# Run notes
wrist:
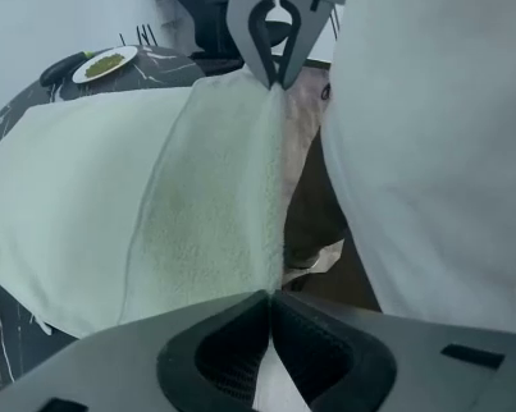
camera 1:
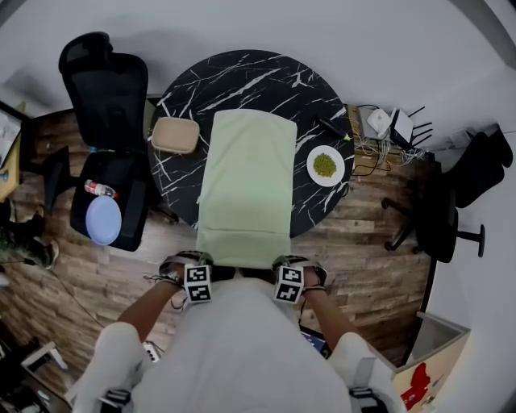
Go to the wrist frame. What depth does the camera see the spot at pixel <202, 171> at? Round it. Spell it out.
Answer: Sixteen centimetres
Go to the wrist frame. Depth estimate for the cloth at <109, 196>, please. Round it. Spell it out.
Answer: Seventeen centimetres
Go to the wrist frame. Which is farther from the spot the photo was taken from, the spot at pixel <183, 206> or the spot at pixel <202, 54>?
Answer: The spot at pixel <202, 54>
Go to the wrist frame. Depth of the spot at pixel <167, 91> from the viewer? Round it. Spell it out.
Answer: Twenty-three centimetres
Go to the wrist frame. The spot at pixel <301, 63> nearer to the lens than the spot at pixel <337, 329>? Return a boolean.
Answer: False
